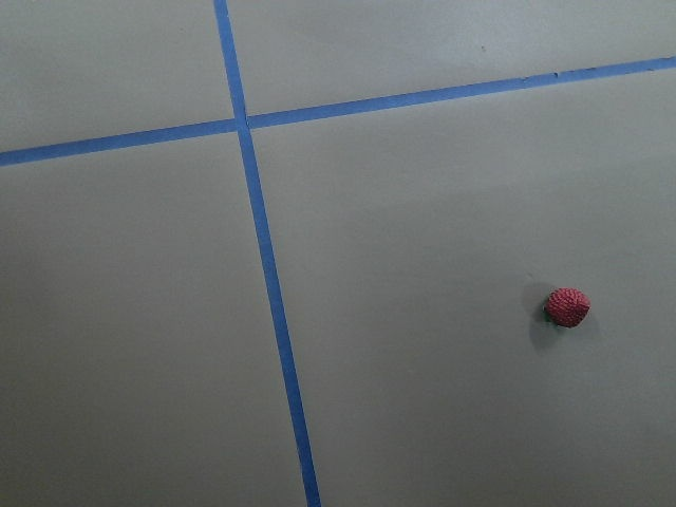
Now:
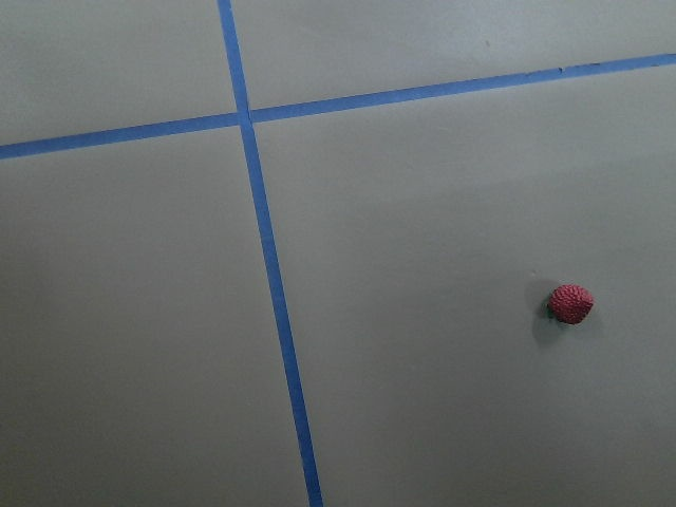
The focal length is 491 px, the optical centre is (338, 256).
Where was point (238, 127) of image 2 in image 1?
[235, 133]
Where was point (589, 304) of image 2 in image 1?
[586, 307]
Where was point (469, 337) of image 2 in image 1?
[466, 341]
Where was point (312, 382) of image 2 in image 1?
[310, 387]
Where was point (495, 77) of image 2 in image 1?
[491, 82]
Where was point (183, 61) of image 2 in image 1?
[181, 68]
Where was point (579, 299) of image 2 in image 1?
[575, 302]
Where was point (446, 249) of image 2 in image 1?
[443, 254]
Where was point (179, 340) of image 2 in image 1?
[177, 345]
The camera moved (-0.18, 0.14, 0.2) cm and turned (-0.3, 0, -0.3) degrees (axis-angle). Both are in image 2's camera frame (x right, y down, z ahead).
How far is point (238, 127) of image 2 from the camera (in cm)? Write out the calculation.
Match in image 1: (235, 133)
Lens distortion: small
Corrected for the turn = (235, 133) rotated by (0.3, 0, 0.3) degrees = (236, 130)
Parallax in y = 130 - 127 = 3 px, too small to triangulate
Estimated depth ≈ 37.2 cm
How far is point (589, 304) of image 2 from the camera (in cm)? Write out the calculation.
Match in image 1: (586, 307)
Lens distortion: small
Corrected for the turn = (586, 307) rotated by (0.3, 0, 0.3) degrees = (586, 306)
Parallax in x = 586 - 589 = -3 px, too small to triangulate
Estimated depth ≈ 37.1 cm
